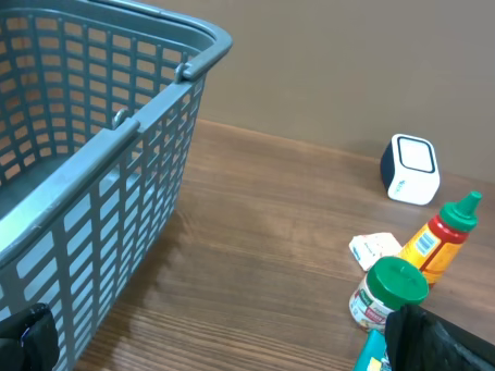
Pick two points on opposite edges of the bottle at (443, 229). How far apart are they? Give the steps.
Physical size ≈ 4.5 cm
Edges: (433, 219), (460, 245)
Size in pixels = sqrt((460 - 433)^2 + (245 - 219)^2) = 37 px
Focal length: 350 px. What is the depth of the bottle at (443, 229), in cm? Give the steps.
Depth = focal length * physical size / size in pixels = 350 * 4.5 / 37 = 42.6 cm
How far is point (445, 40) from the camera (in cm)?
64.6
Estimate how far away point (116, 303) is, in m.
0.428
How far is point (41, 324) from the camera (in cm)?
8.9
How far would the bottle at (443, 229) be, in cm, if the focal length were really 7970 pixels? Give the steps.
Depth = focal length * physical size / size in pixels = 7970 * 4.5 / 37 = 969.3 cm
